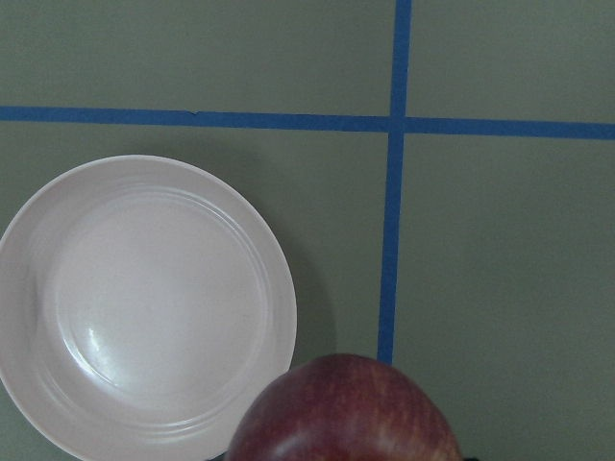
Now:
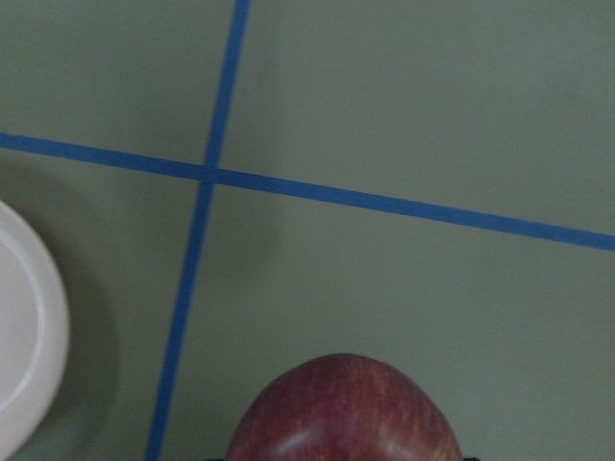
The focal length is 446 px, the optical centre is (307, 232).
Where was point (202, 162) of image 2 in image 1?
[388, 113]
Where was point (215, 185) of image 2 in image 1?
[404, 135]
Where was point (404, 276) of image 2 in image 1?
[611, 201]
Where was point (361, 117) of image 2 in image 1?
[548, 44]
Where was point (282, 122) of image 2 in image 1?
[466, 61]
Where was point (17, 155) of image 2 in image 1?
[206, 132]
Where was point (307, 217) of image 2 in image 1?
[502, 154]
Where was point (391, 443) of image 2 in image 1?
moved
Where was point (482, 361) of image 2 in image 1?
out of view
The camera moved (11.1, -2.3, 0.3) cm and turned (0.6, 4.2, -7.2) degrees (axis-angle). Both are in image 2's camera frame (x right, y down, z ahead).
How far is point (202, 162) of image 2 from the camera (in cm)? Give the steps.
Same point in image 1: (388, 113)
Lens distortion: small
Corrected for the turn = (388, 113) rotated by (-0.6, -4.2, 7.2) degrees = (368, 128)
Parallax in x = 368 − 202 = 166 px
Pixels from centre = 368 − 307 = 61 px
Depth = (focal length × move right − pixels from centre × move ahead) / parallax = (446 × 11.1 − 61 × 0.3) / 166 = (4950.6 − 18.3) / 166 = 4932.3 / 166 = 29.7 cm
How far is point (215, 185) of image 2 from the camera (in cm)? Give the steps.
Same point in image 1: (404, 135)
Lens distortion: small
Corrected for the turn = (404, 135) rotated by (-0.6, -4.2, 7.2) degrees = (381, 152)
Parallax in x = 381 − 215 = 166 px
Pixels from centre = 381 − 307 = 74 px
Depth = (focal length × move right − pixels from centre × move ahead) / parallax = (446 × 11.1 − 74 × 0.3) / 166 = (4950.6 − 22.2) / 166 = 4928.4 / 166 = 29.7 cm
